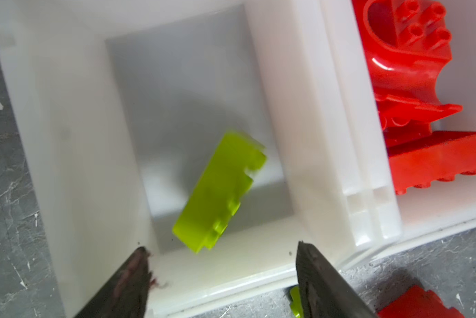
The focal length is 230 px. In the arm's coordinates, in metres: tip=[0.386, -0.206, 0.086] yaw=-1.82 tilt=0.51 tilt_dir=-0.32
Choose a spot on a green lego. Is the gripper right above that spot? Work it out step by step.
Green lego: at (224, 184)
Where the gripper would land: (223, 233)
Gap right in the picture ≈ 0.001 m
Gap up in the picture ≈ 0.026 m
Picture right, in the arm's axes = (cos(yaw), sin(yaw)) = (cos(-1.82), sin(-1.82)) = (-0.247, -0.969)
Picture up, in the arm's axes = (-sin(yaw), cos(yaw)) = (0.969, -0.247)
Move = gap right × picture right + gap up × picture up = 0.001 × (-0.247, -0.969) + 0.026 × (0.969, -0.247) = (0.025, -0.007) m
New position = tip + move = (0.386, -0.206) + (0.025, -0.007) = (0.411, -0.213) m
Distance to move = √(0.025² + (-0.007)²) = 0.026 m
Lined up (within 0.02 m)? 0.026 ≥ 0.02, so no
